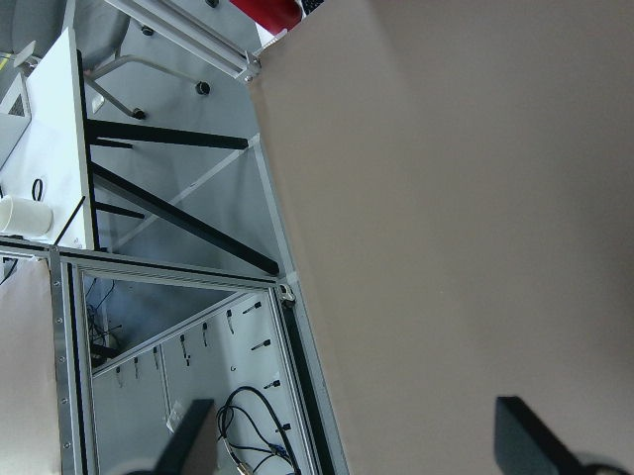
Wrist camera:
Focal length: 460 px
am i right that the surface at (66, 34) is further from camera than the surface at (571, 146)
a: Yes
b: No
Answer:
a
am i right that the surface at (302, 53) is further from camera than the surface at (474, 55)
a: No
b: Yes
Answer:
b
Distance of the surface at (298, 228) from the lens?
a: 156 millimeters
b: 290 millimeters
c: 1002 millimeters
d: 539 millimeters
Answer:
d
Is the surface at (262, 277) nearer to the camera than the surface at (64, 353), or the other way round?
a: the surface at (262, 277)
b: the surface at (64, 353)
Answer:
b
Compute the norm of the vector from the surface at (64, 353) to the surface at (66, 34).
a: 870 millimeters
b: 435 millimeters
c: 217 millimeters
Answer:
a
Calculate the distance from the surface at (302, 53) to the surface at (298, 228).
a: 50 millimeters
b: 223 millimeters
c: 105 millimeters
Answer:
b
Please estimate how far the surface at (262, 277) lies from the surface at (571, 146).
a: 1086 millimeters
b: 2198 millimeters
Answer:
a
